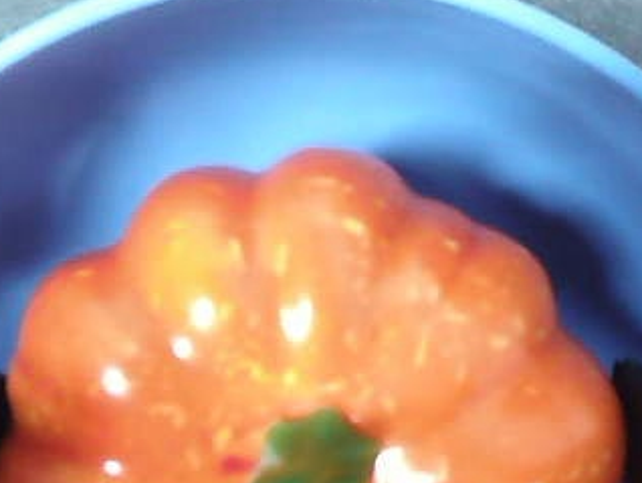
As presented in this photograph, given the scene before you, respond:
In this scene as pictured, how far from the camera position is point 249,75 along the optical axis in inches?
5.40

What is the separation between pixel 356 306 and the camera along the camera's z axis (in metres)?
0.102

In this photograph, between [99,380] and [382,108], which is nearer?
[99,380]

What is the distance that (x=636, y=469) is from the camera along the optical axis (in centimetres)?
11.5

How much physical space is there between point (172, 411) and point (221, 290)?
0.56 inches

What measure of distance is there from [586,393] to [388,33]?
0.176 feet

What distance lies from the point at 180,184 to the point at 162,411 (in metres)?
0.027

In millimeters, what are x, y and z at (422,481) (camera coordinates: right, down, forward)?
(11, 25, 98)

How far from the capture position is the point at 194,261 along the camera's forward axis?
10.4cm

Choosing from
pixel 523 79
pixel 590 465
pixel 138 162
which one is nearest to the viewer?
pixel 590 465

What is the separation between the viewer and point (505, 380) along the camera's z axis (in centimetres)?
10.2

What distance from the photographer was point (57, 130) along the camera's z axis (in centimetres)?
12.9

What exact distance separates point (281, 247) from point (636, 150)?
0.050m

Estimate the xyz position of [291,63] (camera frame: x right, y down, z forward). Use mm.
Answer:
(-4, -27, 136)

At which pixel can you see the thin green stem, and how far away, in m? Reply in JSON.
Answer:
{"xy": [299, 469], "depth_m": 0.094}

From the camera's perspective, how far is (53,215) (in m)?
0.141

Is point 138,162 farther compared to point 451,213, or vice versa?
point 138,162

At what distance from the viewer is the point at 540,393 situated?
4.03 inches
